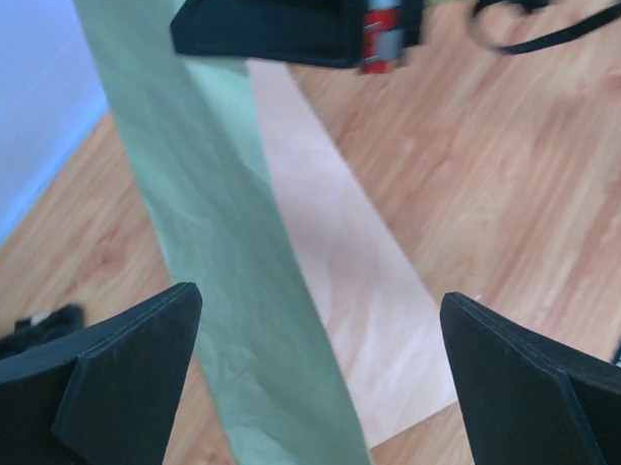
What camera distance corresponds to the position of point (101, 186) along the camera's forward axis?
60.0 cm

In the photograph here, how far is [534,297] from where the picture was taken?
0.460 meters

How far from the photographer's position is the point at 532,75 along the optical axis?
0.539 metres

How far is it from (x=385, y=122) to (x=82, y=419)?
520 mm

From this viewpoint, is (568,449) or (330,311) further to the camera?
(330,311)

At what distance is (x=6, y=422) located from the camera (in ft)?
0.214

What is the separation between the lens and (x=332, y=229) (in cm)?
52.3

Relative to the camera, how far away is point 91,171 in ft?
2.005

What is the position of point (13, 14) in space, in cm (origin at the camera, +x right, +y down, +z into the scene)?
(-34.4, -25.2, 51.0)

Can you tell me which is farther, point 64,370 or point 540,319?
point 540,319

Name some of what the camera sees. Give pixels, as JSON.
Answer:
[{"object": "green band", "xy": [222, 247]}]

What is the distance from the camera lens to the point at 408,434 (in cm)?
44.1

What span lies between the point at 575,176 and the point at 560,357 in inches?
19.01

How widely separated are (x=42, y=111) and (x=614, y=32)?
74.2 cm

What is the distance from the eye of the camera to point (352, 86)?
1.901 feet

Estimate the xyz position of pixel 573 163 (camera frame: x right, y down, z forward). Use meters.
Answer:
(0.301, -0.078, 0.497)

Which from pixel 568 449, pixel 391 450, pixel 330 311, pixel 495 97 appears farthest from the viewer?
pixel 495 97

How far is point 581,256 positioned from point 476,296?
0.396ft
